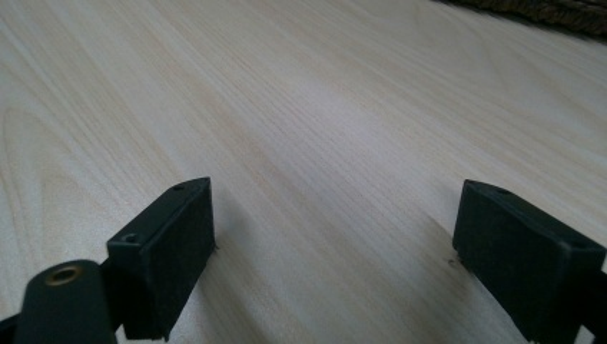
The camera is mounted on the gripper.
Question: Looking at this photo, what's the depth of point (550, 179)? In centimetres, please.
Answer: about 11.3 cm

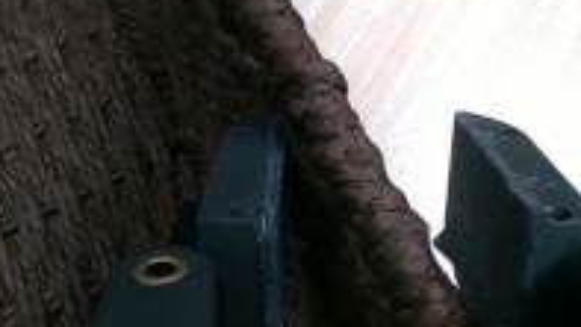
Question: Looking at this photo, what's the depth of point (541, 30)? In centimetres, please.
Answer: about 25.2 cm

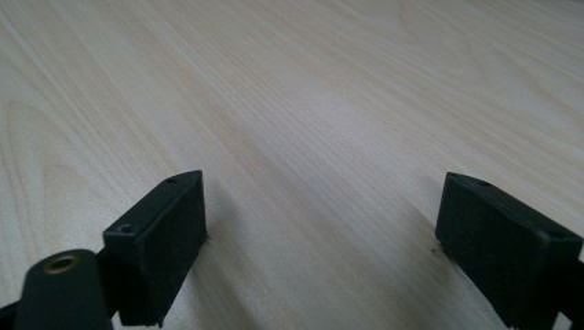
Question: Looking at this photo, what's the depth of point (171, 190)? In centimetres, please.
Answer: about 7.6 cm

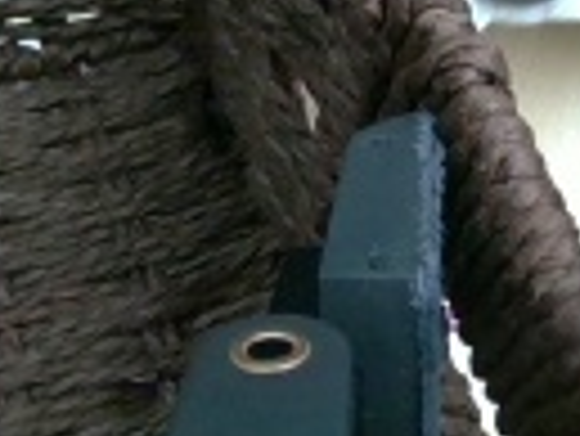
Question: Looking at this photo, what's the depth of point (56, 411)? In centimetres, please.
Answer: about 20.6 cm

